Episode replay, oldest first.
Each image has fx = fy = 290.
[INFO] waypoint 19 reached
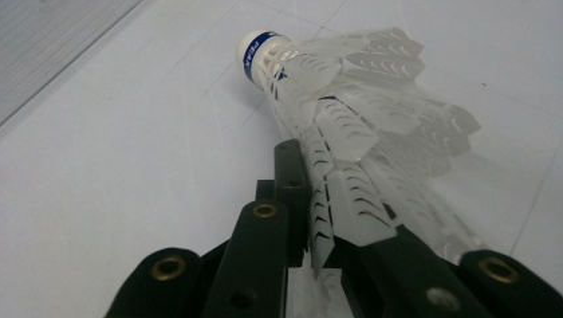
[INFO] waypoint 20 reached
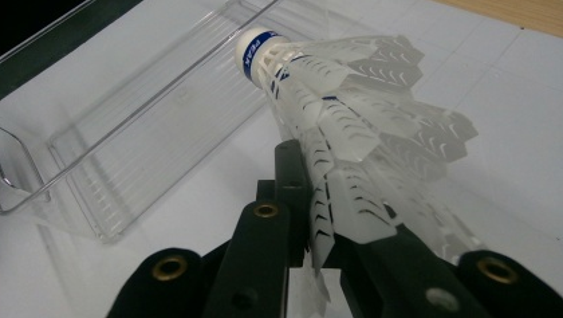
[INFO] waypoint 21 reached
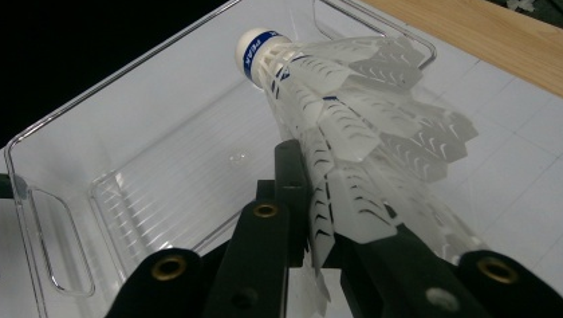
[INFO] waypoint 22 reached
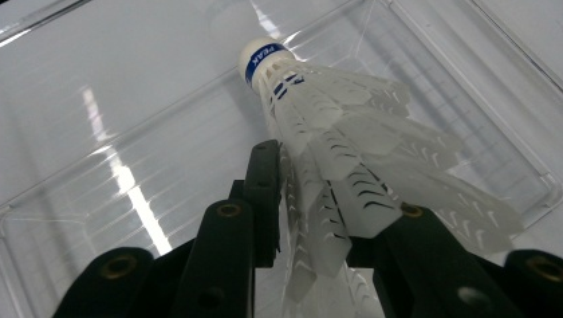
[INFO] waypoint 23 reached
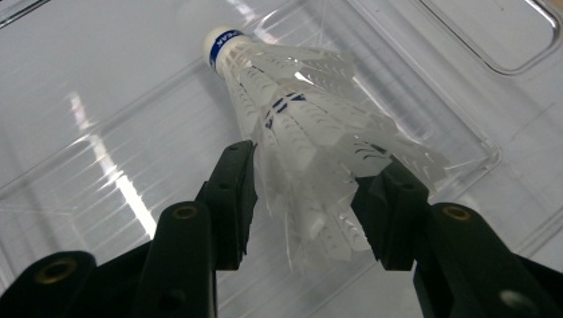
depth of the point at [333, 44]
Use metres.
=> 0.182m
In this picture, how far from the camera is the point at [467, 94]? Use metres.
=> 0.172m
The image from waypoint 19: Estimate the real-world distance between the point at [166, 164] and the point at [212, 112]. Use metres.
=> 0.035m
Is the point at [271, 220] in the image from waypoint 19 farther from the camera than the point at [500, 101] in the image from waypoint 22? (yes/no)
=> no
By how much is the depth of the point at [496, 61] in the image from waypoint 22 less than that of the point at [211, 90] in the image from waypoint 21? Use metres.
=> 0.136m
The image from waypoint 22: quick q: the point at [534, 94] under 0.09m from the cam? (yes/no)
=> no
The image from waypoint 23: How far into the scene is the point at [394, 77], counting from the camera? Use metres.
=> 0.176m
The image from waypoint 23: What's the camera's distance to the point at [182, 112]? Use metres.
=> 0.173m
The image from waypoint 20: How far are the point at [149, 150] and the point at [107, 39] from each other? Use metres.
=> 0.201m
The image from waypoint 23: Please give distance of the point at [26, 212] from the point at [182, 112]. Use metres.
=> 0.104m
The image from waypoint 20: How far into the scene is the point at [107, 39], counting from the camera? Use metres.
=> 0.356m
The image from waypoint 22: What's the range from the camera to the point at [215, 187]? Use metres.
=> 0.152m
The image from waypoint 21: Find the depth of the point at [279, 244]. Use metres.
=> 0.062m
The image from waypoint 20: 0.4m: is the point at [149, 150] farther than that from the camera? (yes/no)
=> no
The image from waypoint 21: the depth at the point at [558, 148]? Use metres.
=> 0.212m
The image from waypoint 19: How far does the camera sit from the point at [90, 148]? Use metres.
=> 0.155m
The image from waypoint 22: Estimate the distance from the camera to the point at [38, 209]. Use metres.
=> 0.153m
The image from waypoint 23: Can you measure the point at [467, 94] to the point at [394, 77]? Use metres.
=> 0.043m
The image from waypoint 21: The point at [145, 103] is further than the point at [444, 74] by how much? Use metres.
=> 0.049m
